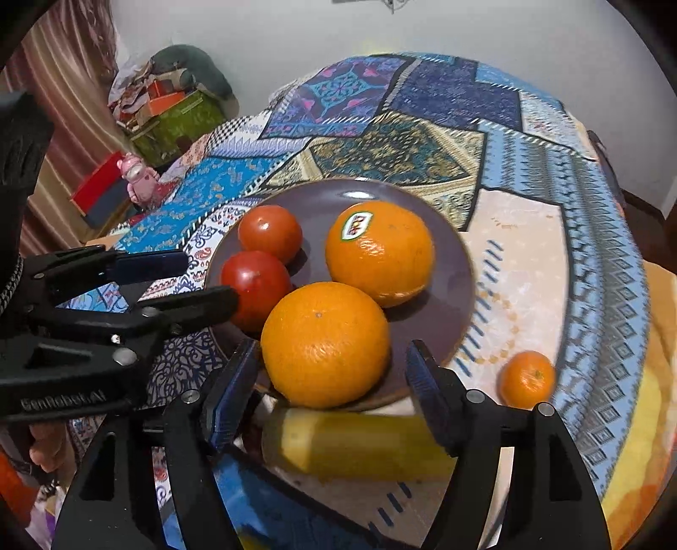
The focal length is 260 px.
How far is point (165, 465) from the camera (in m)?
0.11
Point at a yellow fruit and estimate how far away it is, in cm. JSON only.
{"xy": [325, 445], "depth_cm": 10.1}
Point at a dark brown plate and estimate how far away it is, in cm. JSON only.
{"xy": [436, 317], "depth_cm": 15.6}
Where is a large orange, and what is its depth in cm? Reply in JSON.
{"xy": [379, 249], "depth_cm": 13.5}
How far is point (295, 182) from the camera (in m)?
0.27
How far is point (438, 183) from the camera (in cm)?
23.5
